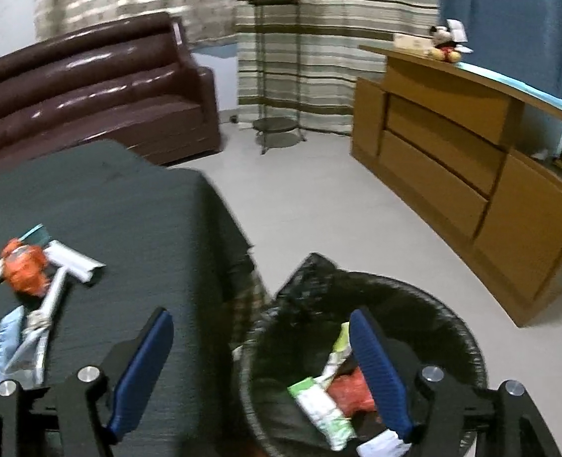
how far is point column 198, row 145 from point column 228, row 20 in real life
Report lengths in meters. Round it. ~1.00 meters
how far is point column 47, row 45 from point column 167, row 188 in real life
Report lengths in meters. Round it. ~2.07 meters
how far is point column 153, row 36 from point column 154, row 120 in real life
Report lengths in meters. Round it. ~0.79 meters
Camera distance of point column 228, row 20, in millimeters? ~1785 millimeters
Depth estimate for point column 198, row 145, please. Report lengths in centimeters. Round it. ~171 centimeters
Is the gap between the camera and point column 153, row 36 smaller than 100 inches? yes
